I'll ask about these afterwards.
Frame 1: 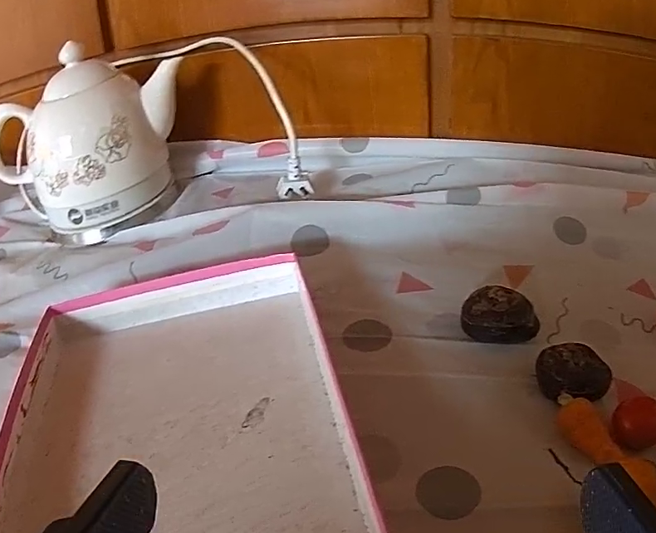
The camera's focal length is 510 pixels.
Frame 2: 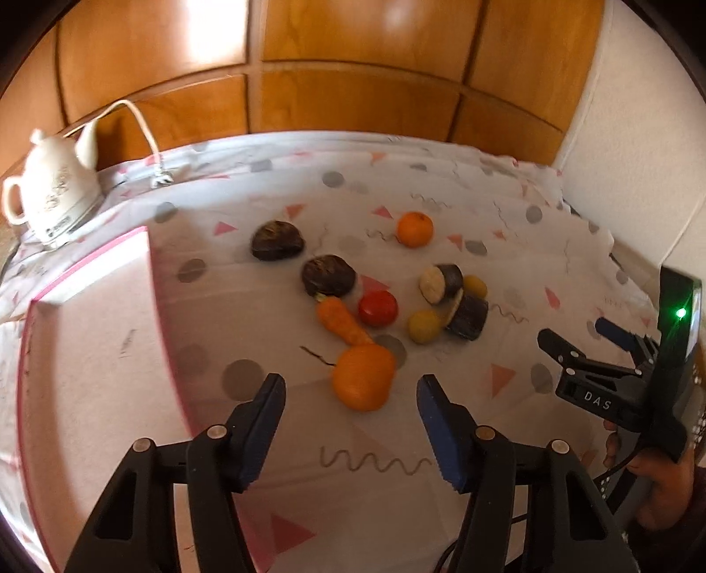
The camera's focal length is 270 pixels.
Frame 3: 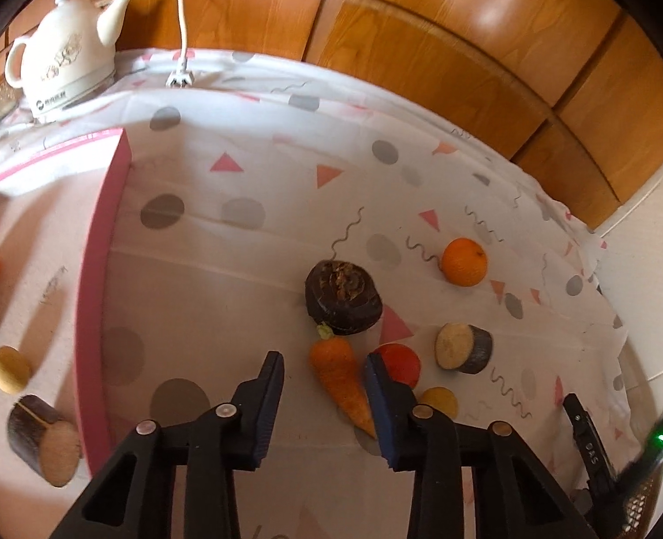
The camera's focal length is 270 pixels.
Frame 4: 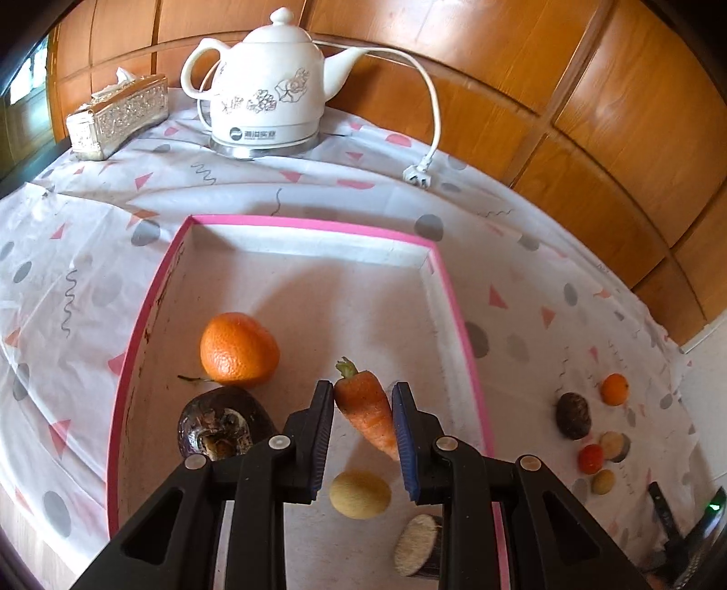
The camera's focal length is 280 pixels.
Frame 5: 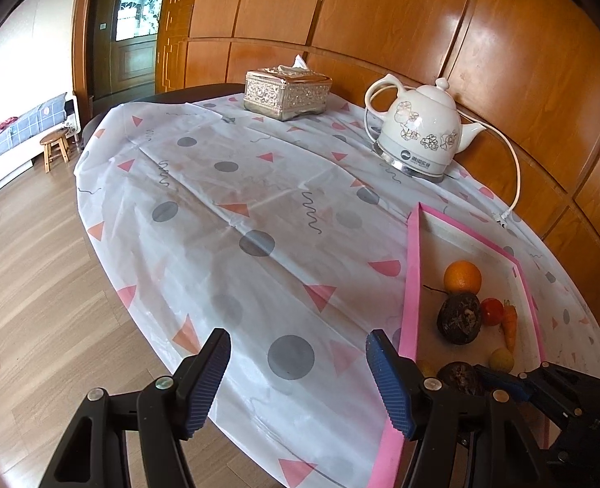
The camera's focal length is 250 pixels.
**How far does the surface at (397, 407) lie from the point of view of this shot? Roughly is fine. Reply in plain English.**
The camera sees the surface at (397, 407) at a depth of 68 mm.

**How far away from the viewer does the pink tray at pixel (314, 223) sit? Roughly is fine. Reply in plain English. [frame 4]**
From where the picture was taken, the pink tray at pixel (314, 223) is about 185 mm away.

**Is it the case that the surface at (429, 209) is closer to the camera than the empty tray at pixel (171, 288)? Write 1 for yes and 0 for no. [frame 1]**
0

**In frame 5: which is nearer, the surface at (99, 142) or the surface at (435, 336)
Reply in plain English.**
Between the surface at (99, 142) and the surface at (435, 336), the one that comes first in depth is the surface at (435, 336).

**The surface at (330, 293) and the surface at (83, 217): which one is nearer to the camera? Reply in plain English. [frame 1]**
Between the surface at (330, 293) and the surface at (83, 217), the one more in the foreground is the surface at (330, 293).

